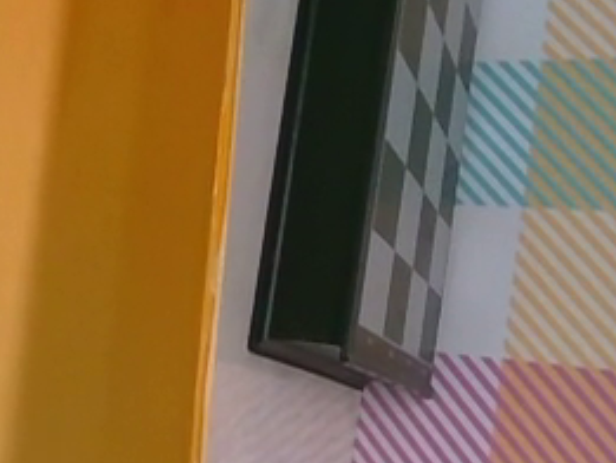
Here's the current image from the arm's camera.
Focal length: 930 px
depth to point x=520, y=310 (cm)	54
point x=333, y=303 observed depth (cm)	39
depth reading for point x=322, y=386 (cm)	48
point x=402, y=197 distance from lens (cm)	44
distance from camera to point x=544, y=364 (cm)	53
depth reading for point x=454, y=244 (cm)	56
